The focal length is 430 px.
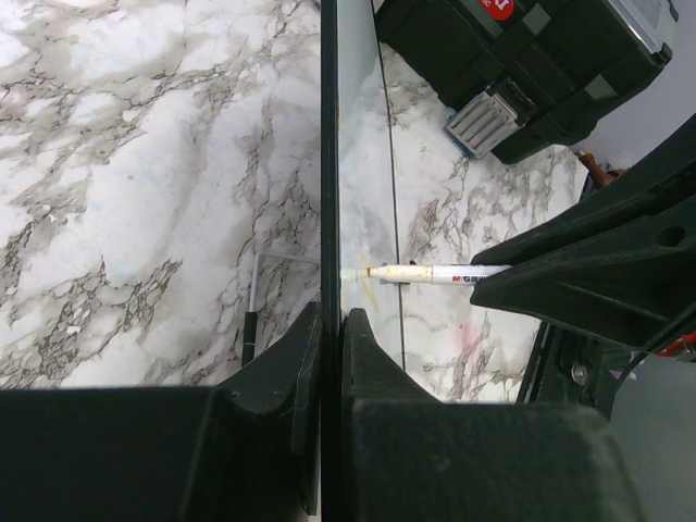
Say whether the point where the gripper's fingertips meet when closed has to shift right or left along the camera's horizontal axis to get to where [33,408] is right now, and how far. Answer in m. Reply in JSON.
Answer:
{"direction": "left", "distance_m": 0.019}

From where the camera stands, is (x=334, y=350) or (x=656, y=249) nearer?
(x=334, y=350)

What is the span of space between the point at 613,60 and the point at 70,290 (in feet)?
1.805

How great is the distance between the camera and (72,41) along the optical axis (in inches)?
14.11

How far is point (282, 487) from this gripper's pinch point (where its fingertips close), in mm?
86

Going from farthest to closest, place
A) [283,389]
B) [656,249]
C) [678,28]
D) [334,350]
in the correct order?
[678,28]
[656,249]
[334,350]
[283,389]

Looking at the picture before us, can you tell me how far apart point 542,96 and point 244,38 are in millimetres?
337

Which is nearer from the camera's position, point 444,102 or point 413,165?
point 413,165

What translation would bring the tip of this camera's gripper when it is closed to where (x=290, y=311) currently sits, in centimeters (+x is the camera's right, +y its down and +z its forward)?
(-4.8, 2.2, 23.7)

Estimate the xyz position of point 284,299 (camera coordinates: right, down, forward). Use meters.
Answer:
(-0.060, 0.030, 0.386)

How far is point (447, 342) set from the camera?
18.28 inches

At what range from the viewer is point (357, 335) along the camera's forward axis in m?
0.115

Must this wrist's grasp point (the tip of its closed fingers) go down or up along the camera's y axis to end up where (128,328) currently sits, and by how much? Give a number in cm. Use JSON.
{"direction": "down", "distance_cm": 2.9}

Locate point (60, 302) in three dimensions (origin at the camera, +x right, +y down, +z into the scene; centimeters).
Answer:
(-20.9, 2.6, 30.3)

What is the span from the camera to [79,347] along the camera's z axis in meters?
0.301

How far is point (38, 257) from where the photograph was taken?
30.4cm

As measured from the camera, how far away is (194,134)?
389 millimetres

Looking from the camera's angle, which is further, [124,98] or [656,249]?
[124,98]

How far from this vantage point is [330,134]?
14.2 cm

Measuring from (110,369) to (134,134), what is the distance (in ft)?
0.644

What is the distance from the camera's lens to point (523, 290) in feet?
0.622

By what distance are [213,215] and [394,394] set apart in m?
0.332

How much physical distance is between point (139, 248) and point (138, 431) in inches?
13.52

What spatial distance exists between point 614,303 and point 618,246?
0.102 feet

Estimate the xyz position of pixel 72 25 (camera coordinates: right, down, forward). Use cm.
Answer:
(-23.9, -20.7, 36.2)

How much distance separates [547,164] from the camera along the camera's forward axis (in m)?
0.658

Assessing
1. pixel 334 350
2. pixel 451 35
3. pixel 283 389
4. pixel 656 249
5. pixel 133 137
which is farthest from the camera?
pixel 451 35
